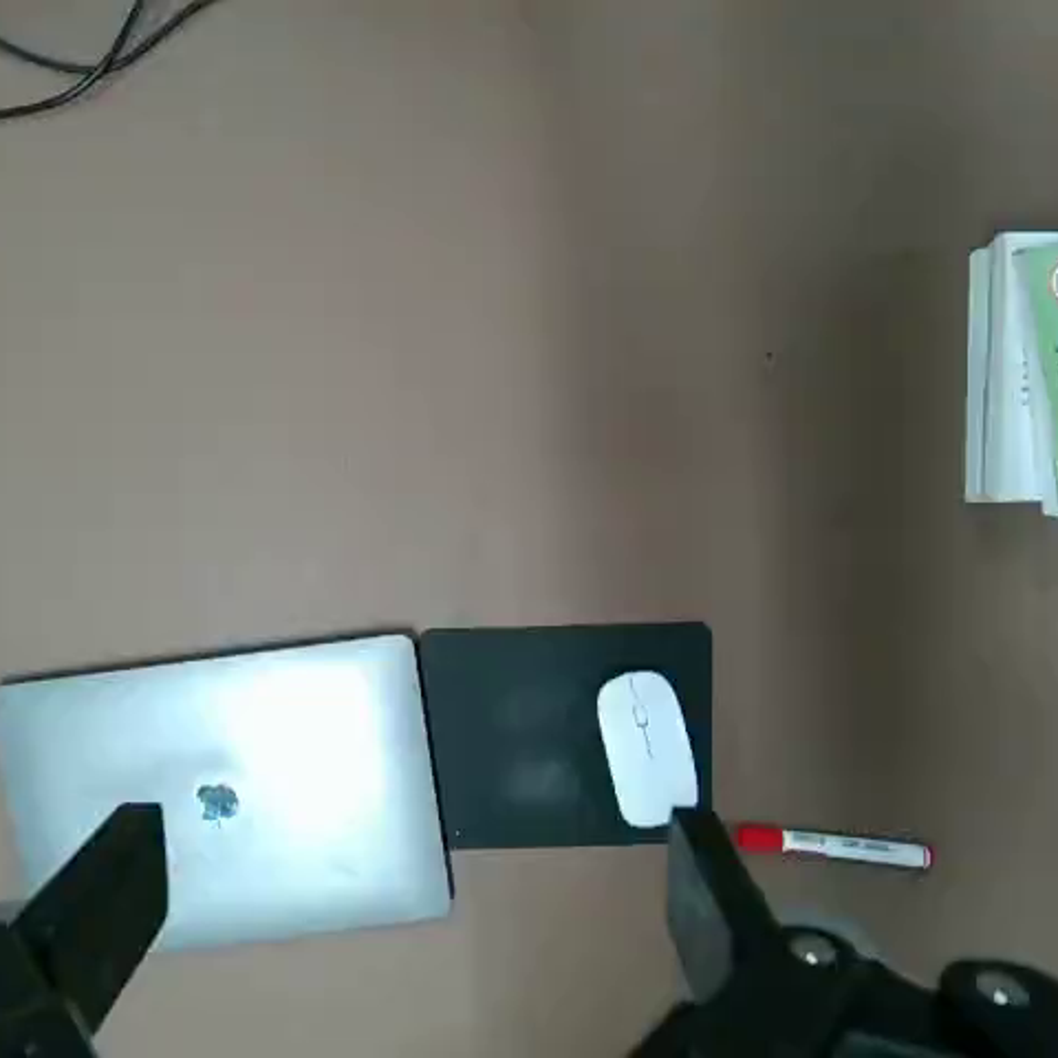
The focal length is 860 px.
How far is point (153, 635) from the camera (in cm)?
60.6
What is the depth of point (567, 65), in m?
0.571
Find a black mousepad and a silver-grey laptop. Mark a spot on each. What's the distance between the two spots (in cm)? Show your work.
Black mousepad: at (512, 693), depth ≈ 60.8 cm
Silver-grey laptop: at (281, 759), depth ≈ 60.5 cm
Difference across the image ≈ 17.0 cm
Depth difference = 60.8 − 60.5 = 0.3 cm
Total distance = √(difference across the image² + depth difference²) = √(17.0² + 0.3²) = 17.0 cm
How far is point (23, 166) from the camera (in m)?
0.575
